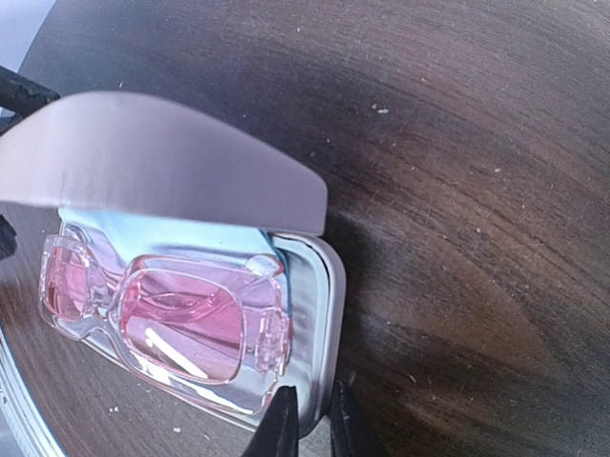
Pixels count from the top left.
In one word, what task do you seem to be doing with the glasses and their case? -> Packing
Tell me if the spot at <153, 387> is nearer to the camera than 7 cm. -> No.
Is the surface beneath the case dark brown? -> Yes, the case is on a dark brown surface.
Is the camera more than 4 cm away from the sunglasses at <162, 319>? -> Yes.
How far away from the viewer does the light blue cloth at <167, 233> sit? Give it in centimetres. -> About 10.2 cm.
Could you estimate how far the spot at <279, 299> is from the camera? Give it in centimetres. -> About 9.9 cm.
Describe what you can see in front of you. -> An open, pale case sits on a dark brown wooden surface. Inside it are glasses with clear pinkish frames and pink lenses, along with a light blue cloth. Dark gripper tips show at the bottom edge, close to the case.
